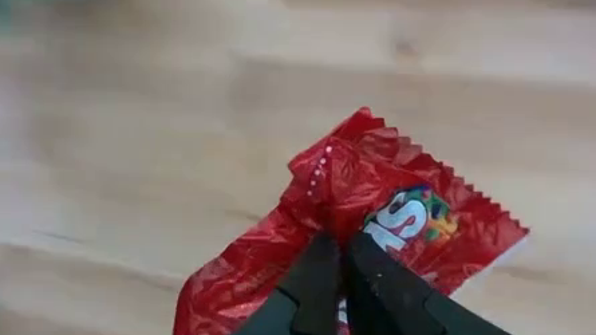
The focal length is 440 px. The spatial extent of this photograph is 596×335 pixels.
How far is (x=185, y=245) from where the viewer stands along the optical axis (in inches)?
10.40

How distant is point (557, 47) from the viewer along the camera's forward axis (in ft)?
0.68

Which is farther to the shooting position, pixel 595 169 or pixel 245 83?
pixel 245 83

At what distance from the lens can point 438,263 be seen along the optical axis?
0.367 feet

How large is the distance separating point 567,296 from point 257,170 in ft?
0.57

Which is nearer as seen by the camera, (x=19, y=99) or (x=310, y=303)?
(x=310, y=303)

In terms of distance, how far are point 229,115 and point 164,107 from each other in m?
0.04

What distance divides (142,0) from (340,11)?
119mm

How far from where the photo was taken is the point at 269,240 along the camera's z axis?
112 mm

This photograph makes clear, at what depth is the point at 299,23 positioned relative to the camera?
0.782ft

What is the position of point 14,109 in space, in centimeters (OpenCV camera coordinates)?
(-18.6, -3.8, 29.0)

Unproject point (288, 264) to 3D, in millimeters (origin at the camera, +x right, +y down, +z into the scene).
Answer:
(-2, 25, 110)

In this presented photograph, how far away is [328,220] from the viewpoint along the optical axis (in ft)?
0.36

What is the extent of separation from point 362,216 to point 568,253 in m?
0.16

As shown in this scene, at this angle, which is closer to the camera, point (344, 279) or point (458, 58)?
point (344, 279)

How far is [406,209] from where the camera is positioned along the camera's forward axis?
0.11m

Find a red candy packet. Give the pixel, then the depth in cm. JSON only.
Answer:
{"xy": [385, 219], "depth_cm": 11.1}

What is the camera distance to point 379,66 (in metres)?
0.23
